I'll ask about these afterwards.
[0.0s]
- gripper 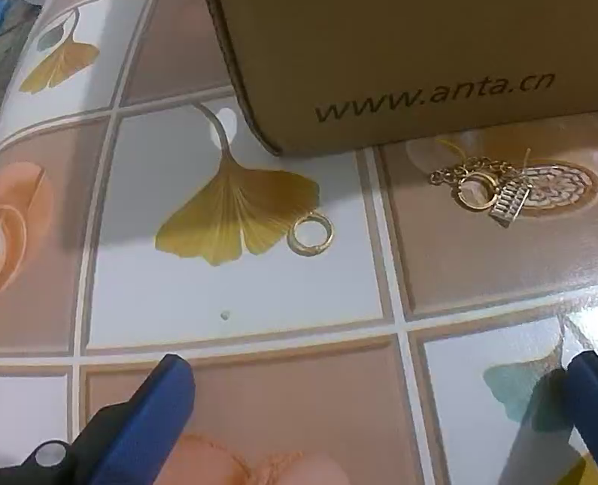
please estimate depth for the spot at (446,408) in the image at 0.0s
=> 4.2 inches or so.
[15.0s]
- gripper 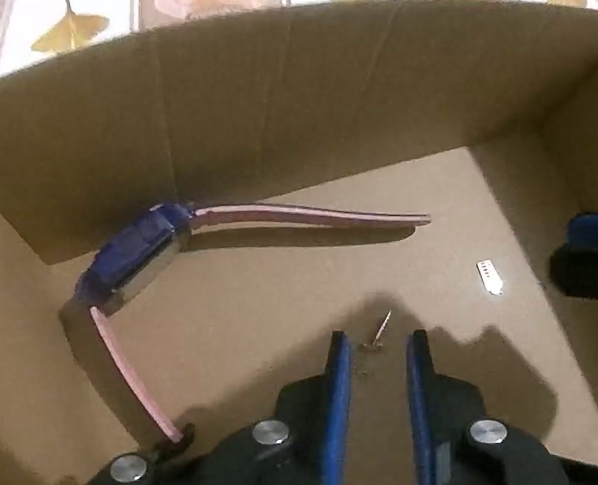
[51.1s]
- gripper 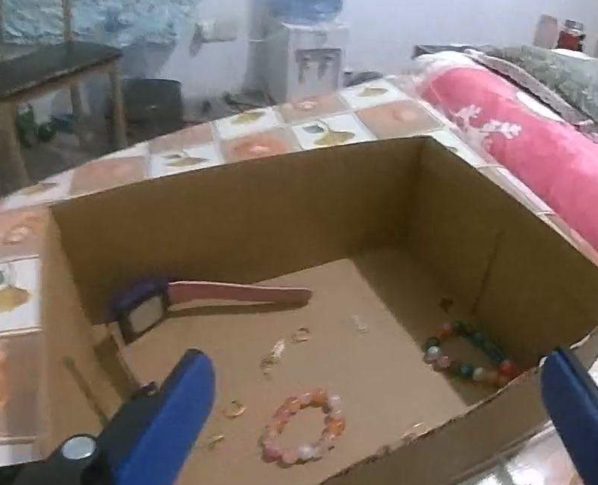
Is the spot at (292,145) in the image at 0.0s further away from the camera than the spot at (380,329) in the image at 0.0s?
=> yes
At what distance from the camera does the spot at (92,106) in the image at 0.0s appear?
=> It's about 6.9 inches away.
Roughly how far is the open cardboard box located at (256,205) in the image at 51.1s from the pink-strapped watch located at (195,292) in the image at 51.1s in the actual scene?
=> Just about 3.2 inches.
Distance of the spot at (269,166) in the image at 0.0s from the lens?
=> The depth is 5.8 inches.
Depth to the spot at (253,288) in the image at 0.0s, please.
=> Somewhere near 5.1 inches.
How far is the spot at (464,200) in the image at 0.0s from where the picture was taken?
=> About 5.2 inches from the camera.
